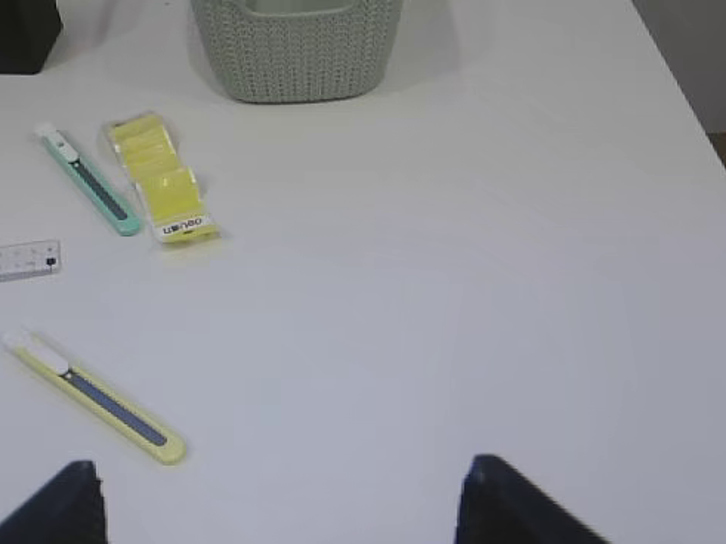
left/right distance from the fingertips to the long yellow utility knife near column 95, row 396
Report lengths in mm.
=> That's 91mm left.
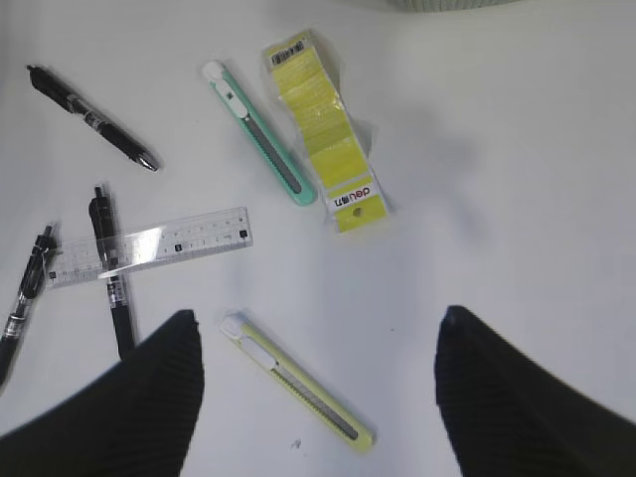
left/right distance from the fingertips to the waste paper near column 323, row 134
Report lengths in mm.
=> That's 10mm right.
